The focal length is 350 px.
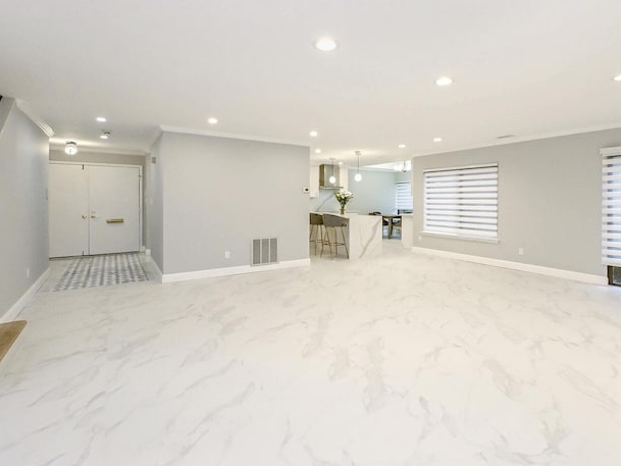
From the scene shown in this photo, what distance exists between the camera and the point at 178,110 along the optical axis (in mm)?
4419

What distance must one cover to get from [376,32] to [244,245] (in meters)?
4.37

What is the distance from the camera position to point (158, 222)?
19.2 ft

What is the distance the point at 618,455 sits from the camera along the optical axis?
1.75 metres

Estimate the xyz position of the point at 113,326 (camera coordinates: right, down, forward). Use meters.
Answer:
(-1.95, 0.93, 3.49)

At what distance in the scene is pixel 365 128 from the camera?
5.48 metres

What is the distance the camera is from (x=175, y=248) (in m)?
5.48

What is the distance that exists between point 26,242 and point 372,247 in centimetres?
615

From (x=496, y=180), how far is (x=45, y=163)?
7.88m

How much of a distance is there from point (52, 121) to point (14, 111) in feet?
4.01

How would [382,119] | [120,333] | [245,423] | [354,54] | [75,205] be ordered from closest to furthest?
[245,423]
[354,54]
[120,333]
[382,119]
[75,205]

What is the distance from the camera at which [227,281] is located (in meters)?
5.44

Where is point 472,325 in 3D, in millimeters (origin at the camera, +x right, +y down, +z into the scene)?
(1630, 932, 3547)

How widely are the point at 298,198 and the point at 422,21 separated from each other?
4.53 m

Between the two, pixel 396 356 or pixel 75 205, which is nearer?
pixel 396 356

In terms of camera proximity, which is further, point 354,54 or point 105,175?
point 105,175

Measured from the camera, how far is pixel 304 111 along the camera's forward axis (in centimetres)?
443

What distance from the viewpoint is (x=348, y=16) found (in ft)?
7.21

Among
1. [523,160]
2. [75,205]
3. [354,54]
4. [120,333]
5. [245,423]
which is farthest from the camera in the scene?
[75,205]

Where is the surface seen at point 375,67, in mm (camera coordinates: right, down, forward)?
(560, -1415, 3004)

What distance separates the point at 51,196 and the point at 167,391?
23.1 ft

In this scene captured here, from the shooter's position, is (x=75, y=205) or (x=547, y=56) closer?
(x=547, y=56)

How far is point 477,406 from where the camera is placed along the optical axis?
217 centimetres
